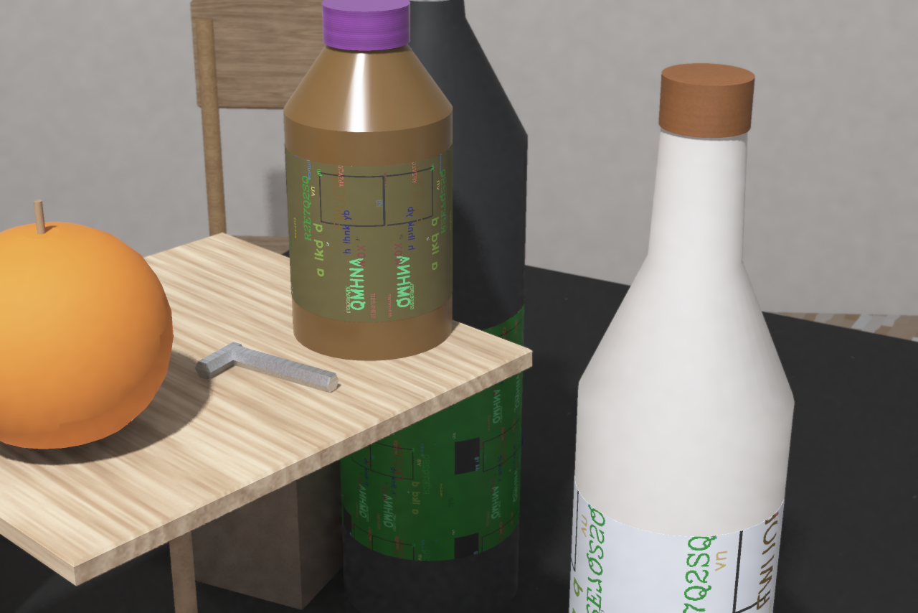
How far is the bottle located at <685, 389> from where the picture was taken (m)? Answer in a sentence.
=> As far as I can tell, the bottle located at <685, 389> is 0.484 m from the camera.
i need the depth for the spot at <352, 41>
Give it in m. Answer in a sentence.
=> The spot at <352, 41> sits 0.488 m from the camera.
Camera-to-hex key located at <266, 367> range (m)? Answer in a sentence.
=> The camera depth at the hex key located at <266, 367> is 0.503 m.
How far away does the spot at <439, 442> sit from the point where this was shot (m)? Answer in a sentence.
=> Seen from the camera, the spot at <439, 442> lies at a depth of 0.659 m.
